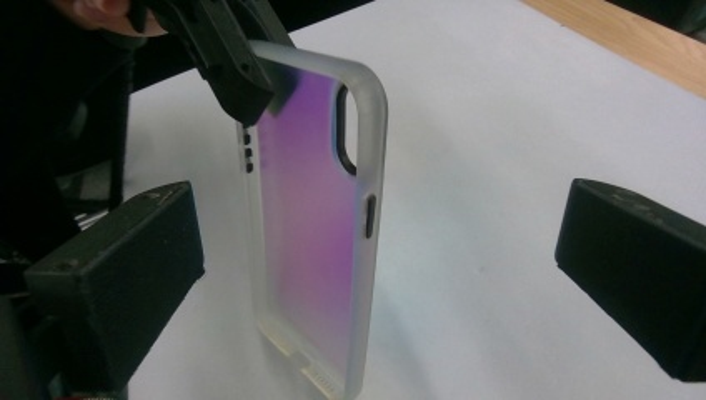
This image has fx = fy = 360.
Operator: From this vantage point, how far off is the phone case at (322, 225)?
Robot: approx. 5.4 in
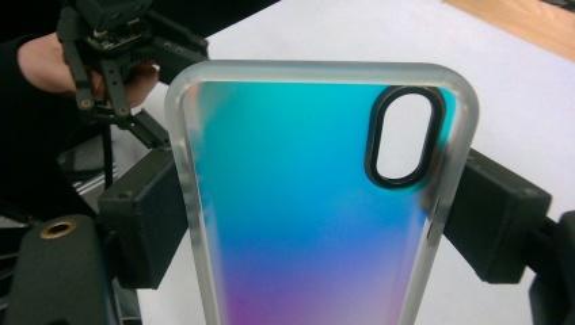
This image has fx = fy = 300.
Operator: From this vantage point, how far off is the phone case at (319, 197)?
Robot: approx. 3.3 in
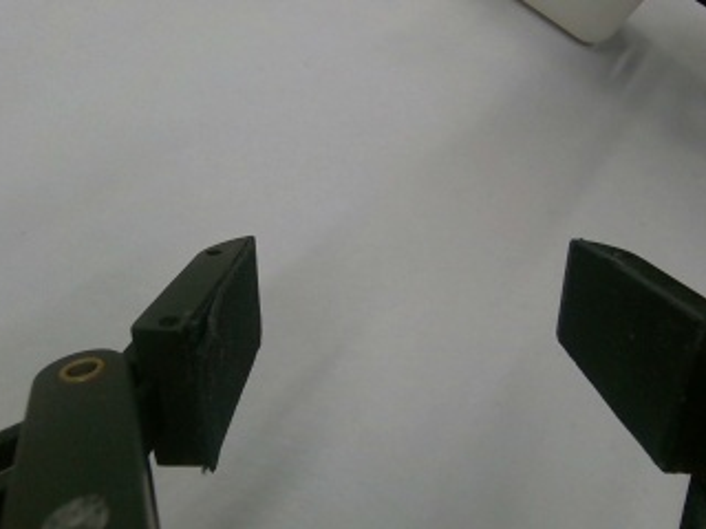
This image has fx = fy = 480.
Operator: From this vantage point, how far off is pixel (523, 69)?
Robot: approx. 12.0 in
